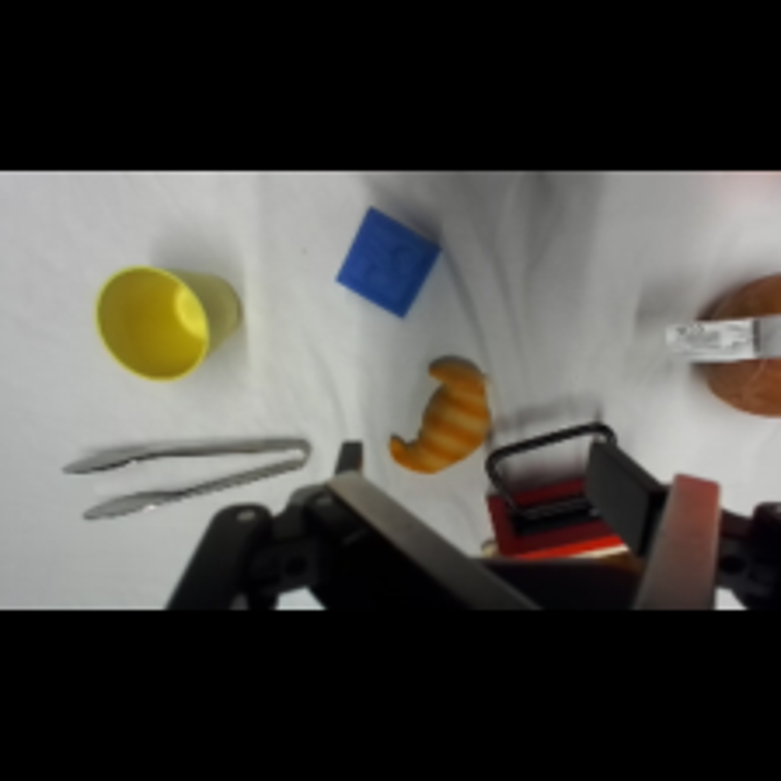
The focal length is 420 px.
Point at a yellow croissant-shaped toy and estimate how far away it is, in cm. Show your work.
Pixel: (458, 420)
Opposite edges: (420, 471), (476, 370)
Size in pixels = sqrt((476 - 420)^2 + (471 - 370)^2) = 115 px
Real size ≈ 10.2 cm
Distance = focal length * real size / size in pixels = 420 * 10.2 / 115 = 37.3 cm
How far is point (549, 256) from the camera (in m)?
0.33
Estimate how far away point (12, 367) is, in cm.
39.3
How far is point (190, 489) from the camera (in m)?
0.42
